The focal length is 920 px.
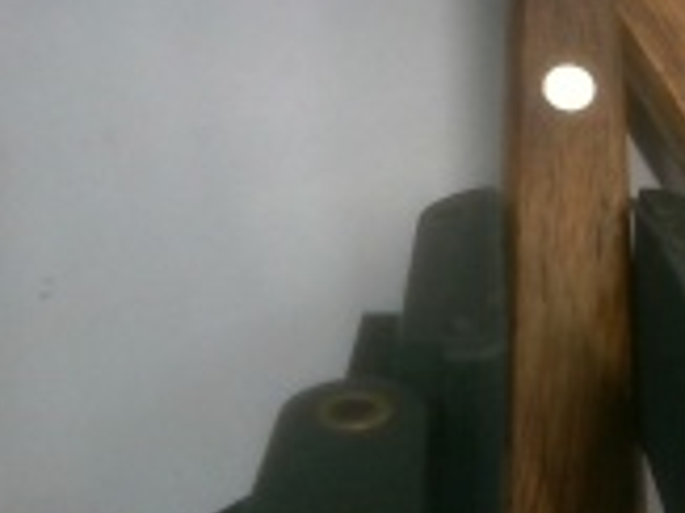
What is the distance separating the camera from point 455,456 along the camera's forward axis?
6.9cm

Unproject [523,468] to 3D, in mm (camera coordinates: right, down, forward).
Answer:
(16, 18, 79)

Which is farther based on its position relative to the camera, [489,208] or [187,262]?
[187,262]

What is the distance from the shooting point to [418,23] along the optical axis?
12.9cm

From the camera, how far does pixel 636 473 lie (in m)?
0.078

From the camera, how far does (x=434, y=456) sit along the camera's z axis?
68mm

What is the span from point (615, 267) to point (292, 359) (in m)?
0.044

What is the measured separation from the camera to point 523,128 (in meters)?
0.088

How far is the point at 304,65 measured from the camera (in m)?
0.128

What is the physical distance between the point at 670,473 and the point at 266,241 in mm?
61

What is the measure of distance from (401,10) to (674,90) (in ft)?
0.136

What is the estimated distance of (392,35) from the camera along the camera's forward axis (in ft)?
0.421

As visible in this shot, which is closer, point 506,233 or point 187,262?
point 506,233

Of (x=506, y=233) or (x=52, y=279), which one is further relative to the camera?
(x=52, y=279)

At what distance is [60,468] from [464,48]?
0.073 m

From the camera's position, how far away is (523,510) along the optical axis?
3.07 inches

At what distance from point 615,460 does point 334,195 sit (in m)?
0.055

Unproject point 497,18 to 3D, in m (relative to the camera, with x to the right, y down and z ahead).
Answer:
(0.022, -0.034, 0.128)

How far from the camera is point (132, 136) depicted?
0.414 feet

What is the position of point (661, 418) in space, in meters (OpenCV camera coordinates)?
(0.027, 0.014, 0.074)

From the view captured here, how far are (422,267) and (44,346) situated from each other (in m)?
0.056
